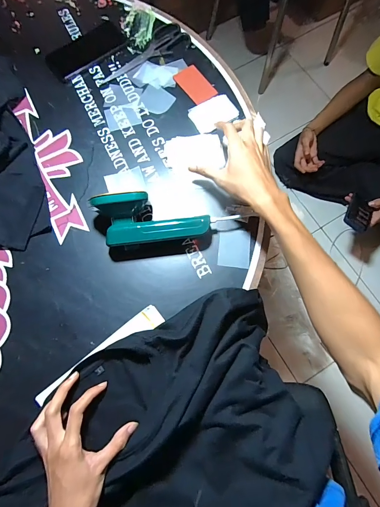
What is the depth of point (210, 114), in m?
0.524
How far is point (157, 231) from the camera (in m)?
0.404
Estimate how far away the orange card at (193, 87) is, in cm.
54.7
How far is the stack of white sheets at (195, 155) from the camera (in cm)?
50.0
